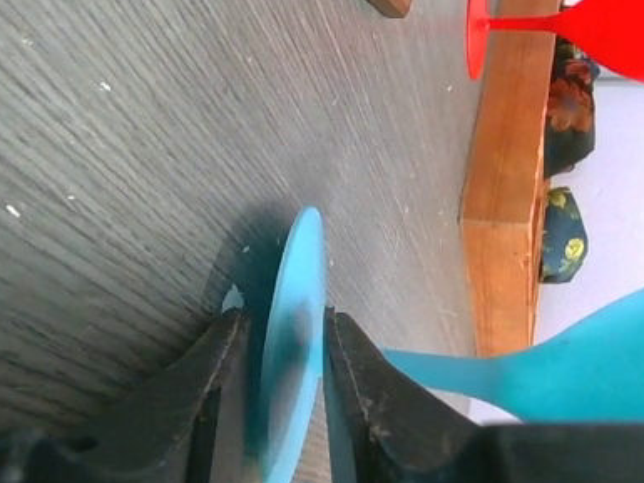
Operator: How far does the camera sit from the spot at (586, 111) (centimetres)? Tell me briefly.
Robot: Depth: 49.2 cm.
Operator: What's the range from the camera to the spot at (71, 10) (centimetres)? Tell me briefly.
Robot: Roughly 9.5 cm.
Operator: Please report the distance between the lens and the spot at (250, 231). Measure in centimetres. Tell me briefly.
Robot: It's about 15.7 cm away.
